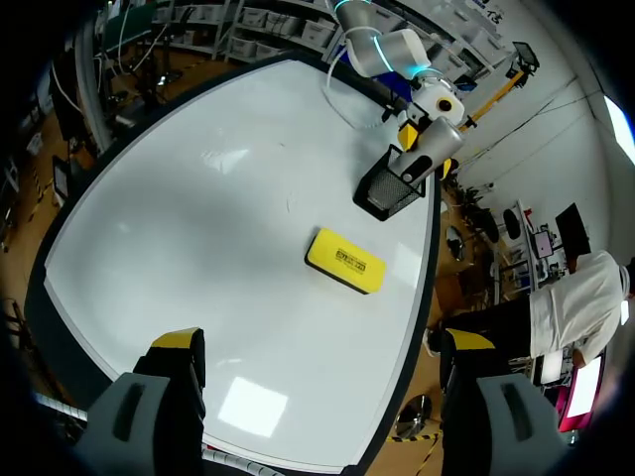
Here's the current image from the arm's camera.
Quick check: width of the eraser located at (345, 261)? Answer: 5.2 centimetres
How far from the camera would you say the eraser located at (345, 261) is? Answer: 27.3 centimetres
